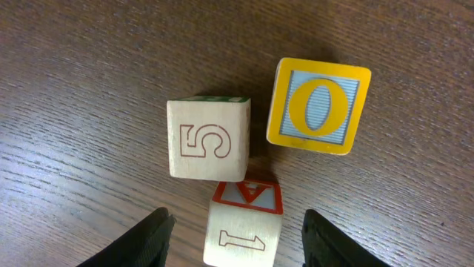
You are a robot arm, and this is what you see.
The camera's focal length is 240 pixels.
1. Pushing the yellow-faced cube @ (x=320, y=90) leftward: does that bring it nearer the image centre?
yes
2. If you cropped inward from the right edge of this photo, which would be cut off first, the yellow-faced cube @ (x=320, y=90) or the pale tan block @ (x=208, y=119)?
the yellow-faced cube
